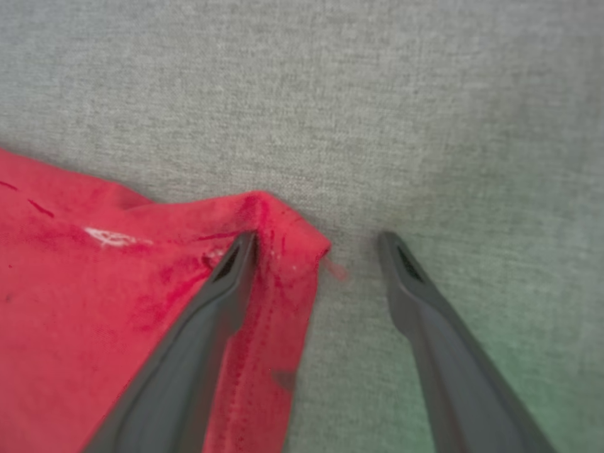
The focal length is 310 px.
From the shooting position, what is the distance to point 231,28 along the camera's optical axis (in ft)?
0.338

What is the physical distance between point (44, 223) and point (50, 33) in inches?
3.08

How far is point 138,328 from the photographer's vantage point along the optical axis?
0.106 meters

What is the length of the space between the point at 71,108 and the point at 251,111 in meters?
0.073

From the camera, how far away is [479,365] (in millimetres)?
61

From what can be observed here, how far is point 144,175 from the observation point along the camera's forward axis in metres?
0.107

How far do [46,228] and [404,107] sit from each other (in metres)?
0.131

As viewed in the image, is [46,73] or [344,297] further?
[46,73]

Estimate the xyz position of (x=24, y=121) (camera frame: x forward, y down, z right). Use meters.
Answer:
(0.121, -0.042, -0.111)

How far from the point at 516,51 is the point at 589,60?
2.0 centimetres

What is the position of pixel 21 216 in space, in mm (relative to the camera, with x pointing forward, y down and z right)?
(115, -4, -106)

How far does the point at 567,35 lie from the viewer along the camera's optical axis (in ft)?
0.266

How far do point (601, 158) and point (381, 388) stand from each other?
0.089 metres

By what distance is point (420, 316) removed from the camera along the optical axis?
73 millimetres

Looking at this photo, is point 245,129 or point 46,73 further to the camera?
point 46,73

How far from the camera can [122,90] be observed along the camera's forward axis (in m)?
0.111

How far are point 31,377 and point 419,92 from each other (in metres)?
0.170

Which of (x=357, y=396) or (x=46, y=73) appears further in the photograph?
(x=46, y=73)

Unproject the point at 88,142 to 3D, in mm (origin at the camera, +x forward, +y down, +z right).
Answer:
(113, -31, -79)

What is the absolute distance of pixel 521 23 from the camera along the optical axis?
0.275ft

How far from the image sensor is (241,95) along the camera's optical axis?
0.101m
